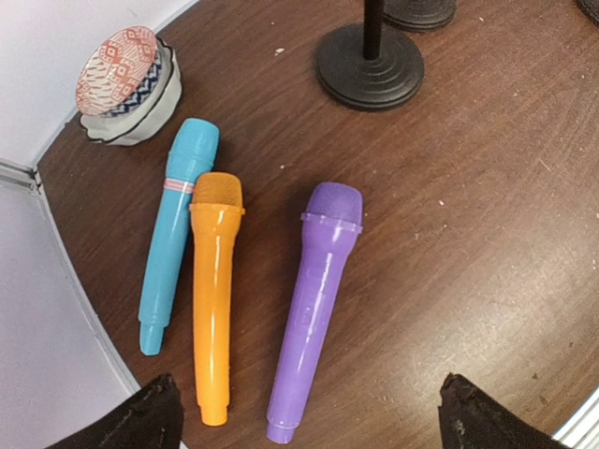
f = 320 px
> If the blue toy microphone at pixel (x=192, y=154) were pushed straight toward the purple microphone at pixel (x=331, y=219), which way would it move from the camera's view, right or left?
Right
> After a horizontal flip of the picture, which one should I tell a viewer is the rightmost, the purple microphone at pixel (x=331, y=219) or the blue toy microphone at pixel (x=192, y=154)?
The blue toy microphone
